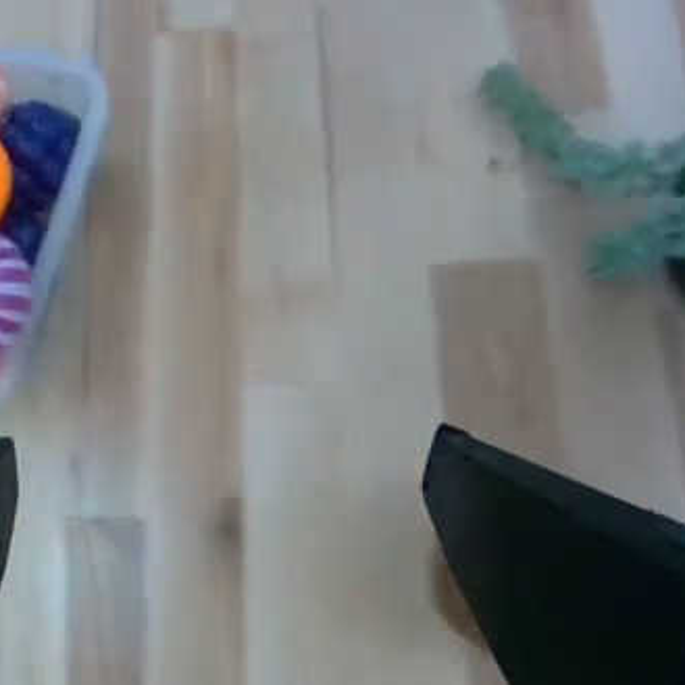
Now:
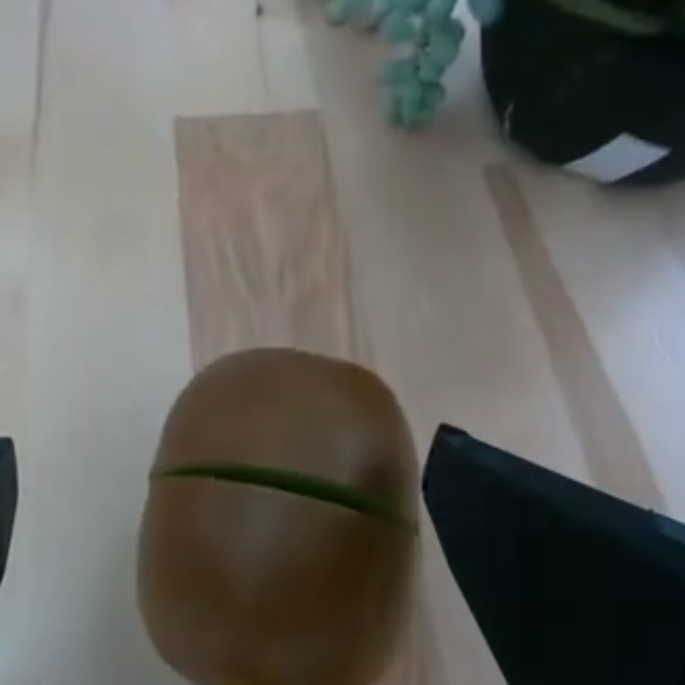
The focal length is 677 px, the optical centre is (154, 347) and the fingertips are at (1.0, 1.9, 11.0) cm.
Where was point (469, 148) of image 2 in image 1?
[644, 293]
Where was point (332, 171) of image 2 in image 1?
[541, 312]
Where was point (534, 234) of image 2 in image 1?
[684, 366]
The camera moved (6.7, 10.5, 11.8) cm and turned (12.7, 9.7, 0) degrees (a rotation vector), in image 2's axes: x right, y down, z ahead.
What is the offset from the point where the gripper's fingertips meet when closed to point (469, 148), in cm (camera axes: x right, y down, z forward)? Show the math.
In image 1: (644, 293)
Lens distortion: small
With the camera's turn undone = (644, 293) rotated by (-12.7, -9.7, 0) degrees = (489, 442)
Shift in y = 442 - 148 = 294 px
Pixels from centre = 442 - 347 = 95 px
Depth = (focal length × move down - pixels from centre × move ahead) / shift = (677 × 10.5 - 95 × 11.8) / 294 = (7108.5 - 1121) / 294 = 5987.5 / 294 = 20.4 cm
Right of the camera = (x - centre x) × depth / focal length = (469 - 154) × 20.4 / 677 = 9.5 cm
Down from the camera = (y - centre y) × depth / focal length = (148 - 347) × 20.4 / 677 = -6.0 cm
From the fingertips = (right, down, depth) - fingertips = (9.5, -6.0, 20.4) - (1.0, 1.9, 11.0) = (8.5, -7.9, 9.4) cm
Is that point where the fingertips would close? no
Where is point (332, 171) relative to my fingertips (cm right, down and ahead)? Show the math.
In image 1: (541, 312)
Lens distortion: small
With the camera's turn undone = (541, 312) rotated by (-12.7, -9.7, 0) degrees = (405, 460)
Shift in y = 460 - 171 = 289 px
Pixels from centre = 460 - 347 = 113 px
Depth = (focal length × move down - pixels from centre × move ahead) / shift = (677 × 10.5 - 113 × 11.8) / 289 = (7108.5 - 1333.4) / 289 = 5775.1 / 289 = 20.0 cm
Right of the camera = (x - centre x) × depth / focal length = (332 - 154) × 20.0 / 677 = 5.3 cm
Down from the camera = (y - centre y) × depth / focal length = (171 - 347) × 20.0 / 677 = -5.2 cm
From the fingertips = (right, down, depth) - fingertips = (5.3, -5.2, 20.0) - (1.0, 1.9, 11.0) = (4.3, -7.1, 9.0) cm
Is that point where the fingertips would close? no
